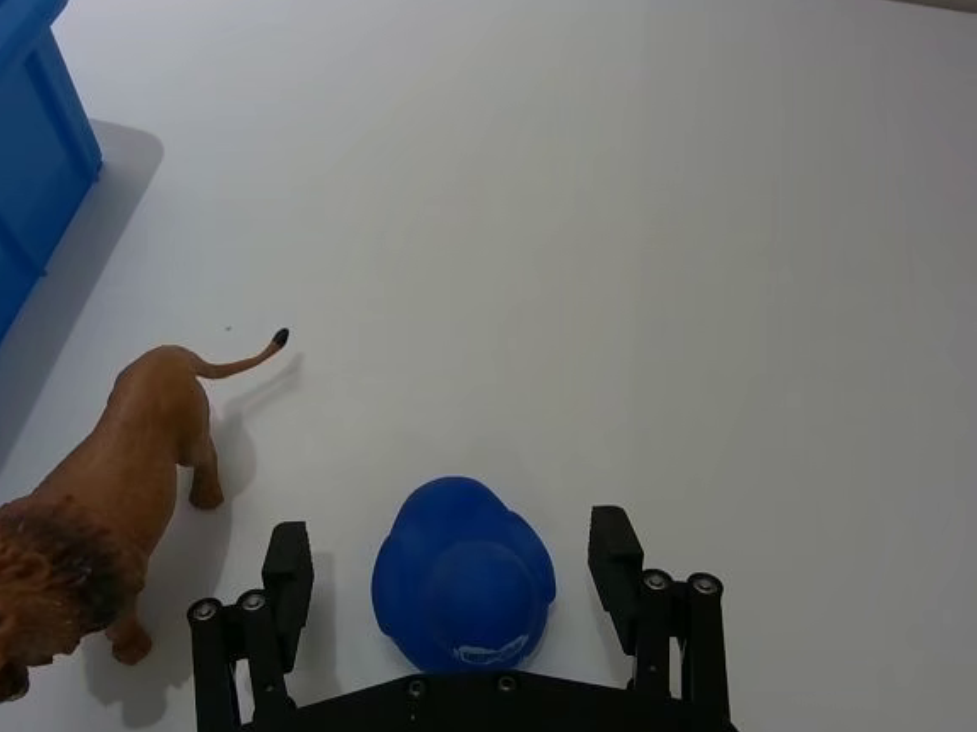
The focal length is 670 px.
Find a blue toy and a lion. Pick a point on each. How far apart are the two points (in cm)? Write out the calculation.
Blue toy: pixel (464, 590), depth ≈ 15.0 cm
Lion: pixel (111, 501), depth ≈ 14.3 cm
Offset across the image ≈ 7.9 cm
Depth offset = 15.0 − 14.3 = 0.7 cm
Distance = √(offset across the image² + depth offset²) = √(7.9² + 0.7²) = 7.9 cm
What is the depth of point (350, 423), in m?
0.211
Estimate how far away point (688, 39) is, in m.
0.335
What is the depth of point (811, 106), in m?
0.314
